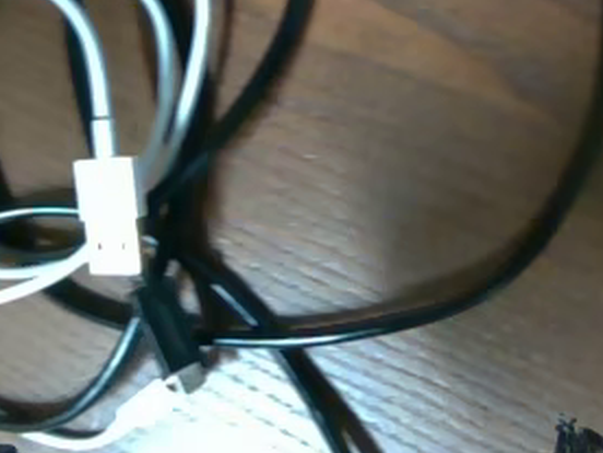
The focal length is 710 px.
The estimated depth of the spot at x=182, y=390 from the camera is 169 mm.
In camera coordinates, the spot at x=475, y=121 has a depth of 157 mm.
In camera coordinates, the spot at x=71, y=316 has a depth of 186 mm.
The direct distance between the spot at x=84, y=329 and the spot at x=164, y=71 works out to 70 mm.
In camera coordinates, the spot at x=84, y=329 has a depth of 185 mm.
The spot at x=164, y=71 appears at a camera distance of 172 mm.
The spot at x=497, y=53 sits 156 mm from the camera.
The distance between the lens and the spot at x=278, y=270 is 170 mm.
